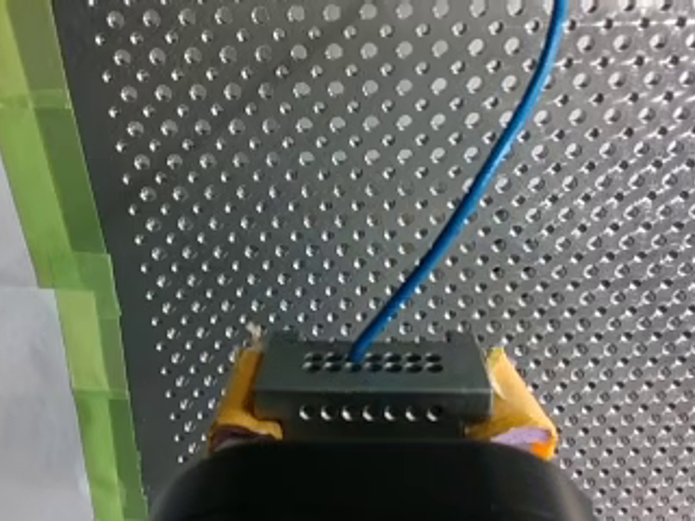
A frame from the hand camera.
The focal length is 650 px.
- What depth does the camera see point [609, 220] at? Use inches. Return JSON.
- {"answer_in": 16.1}
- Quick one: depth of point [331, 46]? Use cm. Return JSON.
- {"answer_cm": 37.2}
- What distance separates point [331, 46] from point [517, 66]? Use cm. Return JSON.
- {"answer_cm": 10.6}
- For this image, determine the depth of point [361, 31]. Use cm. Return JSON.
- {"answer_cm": 36.7}
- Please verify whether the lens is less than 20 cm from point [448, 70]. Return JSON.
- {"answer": false}
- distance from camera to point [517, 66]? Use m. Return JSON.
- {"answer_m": 0.372}
